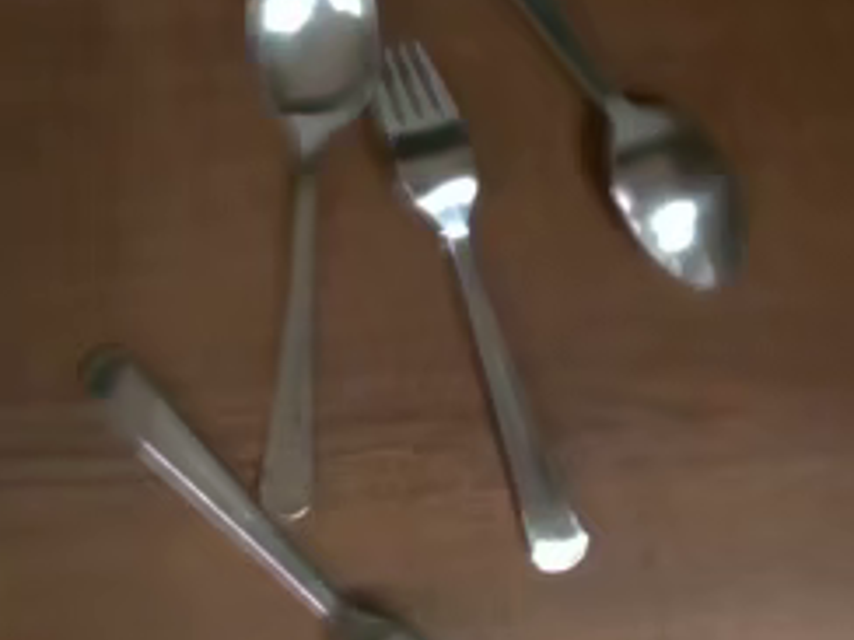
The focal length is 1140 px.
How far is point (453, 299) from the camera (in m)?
0.407
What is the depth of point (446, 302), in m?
0.407
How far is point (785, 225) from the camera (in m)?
0.419
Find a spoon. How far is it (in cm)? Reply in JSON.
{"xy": [309, 1], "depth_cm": 40.8}
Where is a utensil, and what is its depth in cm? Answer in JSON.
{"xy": [418, 113], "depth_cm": 41.0}
